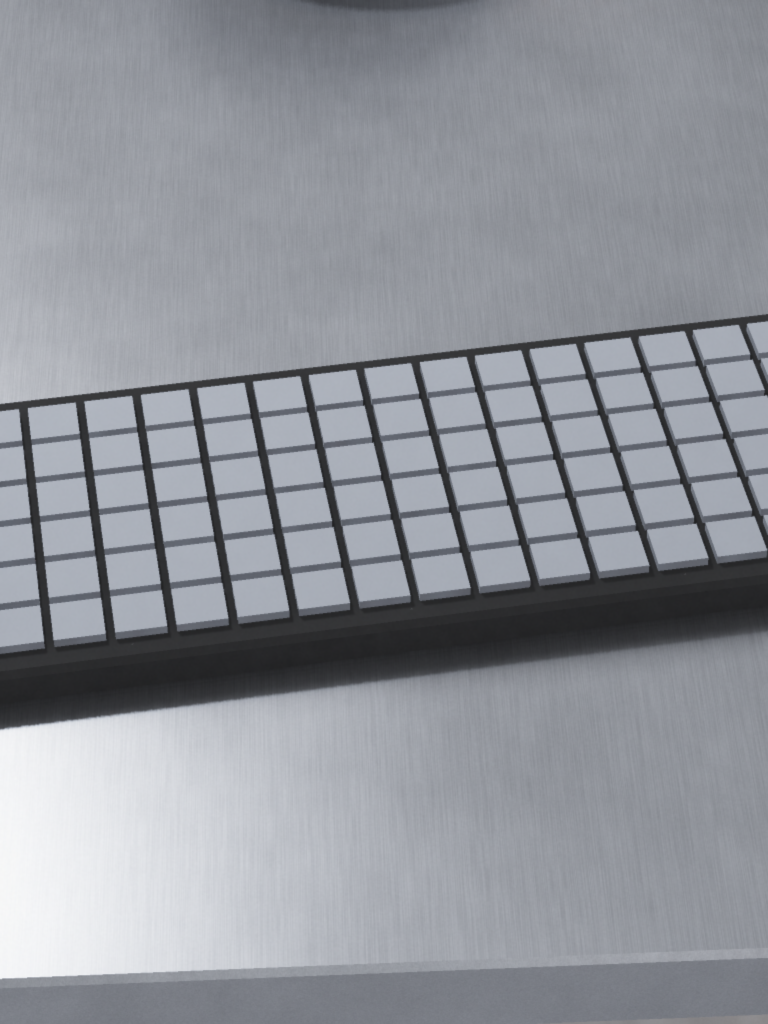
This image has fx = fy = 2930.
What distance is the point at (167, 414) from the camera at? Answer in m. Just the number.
0.976
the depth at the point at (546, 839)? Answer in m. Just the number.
0.859
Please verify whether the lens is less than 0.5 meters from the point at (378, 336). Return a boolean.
false
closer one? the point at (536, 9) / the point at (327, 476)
point at (327, 476)
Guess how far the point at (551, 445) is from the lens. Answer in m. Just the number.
0.966
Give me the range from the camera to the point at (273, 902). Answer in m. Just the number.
0.843
